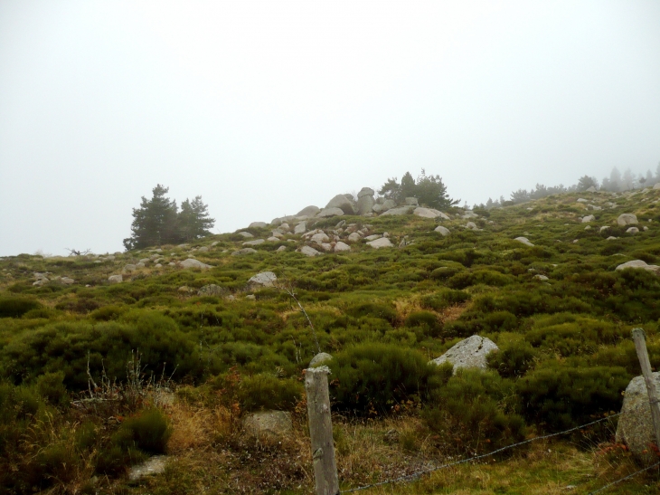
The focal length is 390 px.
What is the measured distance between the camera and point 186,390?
6.69 m

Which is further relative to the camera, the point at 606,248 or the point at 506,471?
the point at 606,248

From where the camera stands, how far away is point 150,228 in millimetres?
37844

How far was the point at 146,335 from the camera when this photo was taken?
8195mm

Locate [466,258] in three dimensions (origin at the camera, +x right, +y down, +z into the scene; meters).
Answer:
(7.15, 0.57, 20.58)

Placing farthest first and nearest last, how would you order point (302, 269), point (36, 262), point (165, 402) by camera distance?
point (36, 262) → point (302, 269) → point (165, 402)

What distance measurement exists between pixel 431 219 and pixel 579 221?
11.9 meters

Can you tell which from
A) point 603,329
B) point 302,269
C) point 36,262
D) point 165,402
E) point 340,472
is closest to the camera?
point 340,472

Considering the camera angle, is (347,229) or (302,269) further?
(347,229)

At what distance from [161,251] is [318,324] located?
927 inches

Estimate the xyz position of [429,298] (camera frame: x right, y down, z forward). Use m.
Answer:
(3.52, 1.80, 14.03)

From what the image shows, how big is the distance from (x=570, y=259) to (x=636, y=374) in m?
13.7

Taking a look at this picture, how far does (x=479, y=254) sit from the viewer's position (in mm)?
20594

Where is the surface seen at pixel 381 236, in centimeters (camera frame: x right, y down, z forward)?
(403, -86, 3111)

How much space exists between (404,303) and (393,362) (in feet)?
21.2

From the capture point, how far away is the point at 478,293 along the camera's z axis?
13.9 meters

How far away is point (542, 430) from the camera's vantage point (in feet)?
18.9

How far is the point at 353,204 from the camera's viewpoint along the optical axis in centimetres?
4844

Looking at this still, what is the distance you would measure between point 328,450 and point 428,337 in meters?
8.05

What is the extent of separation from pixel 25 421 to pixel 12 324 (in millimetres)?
6509

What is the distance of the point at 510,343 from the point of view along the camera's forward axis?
8586 millimetres

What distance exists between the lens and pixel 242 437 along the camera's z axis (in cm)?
541

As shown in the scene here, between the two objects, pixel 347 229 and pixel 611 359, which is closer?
pixel 611 359
